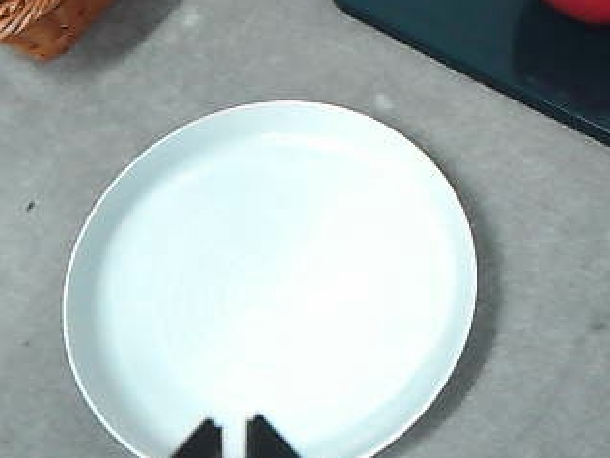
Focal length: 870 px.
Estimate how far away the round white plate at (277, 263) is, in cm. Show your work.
Physical size ~ 18.4 cm
Edge pixels: (64, 321), (474, 264)
Size in the image = sqrt((474 - 64)**2 + (321 - 264)**2) = 414 px
Depth = focal length * physical size / size in the image = 870 * 18.4 / 414 = 38.7 cm
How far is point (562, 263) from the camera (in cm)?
37.2
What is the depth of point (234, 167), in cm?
43.0
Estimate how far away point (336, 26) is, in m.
0.459
